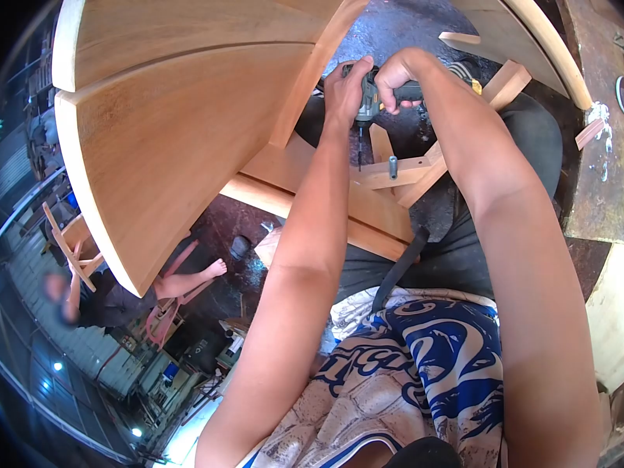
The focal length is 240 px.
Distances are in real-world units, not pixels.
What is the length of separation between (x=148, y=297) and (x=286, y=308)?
1482 millimetres

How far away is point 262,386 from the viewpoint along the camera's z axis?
0.591 feet

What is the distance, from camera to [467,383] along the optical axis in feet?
0.455

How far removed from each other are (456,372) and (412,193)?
1.228ft

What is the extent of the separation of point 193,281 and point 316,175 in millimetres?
1727

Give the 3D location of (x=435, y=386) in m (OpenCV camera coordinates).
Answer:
(0.104, 0.131, 0.155)

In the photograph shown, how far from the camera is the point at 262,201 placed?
34.3cm

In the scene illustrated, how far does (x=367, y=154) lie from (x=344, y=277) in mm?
591

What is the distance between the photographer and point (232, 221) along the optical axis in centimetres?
154.0

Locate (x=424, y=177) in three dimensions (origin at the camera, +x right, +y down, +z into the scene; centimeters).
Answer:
(21.8, -11.3, 42.5)

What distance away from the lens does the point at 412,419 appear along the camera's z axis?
0.141 meters

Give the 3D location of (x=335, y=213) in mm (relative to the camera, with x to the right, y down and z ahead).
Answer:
(27, -24, 278)

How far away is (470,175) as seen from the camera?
0.585 ft

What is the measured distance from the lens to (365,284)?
0.444 m

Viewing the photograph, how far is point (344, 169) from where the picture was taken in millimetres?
318

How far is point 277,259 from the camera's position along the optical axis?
0.264 metres

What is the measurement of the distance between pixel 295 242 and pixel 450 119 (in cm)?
21.1
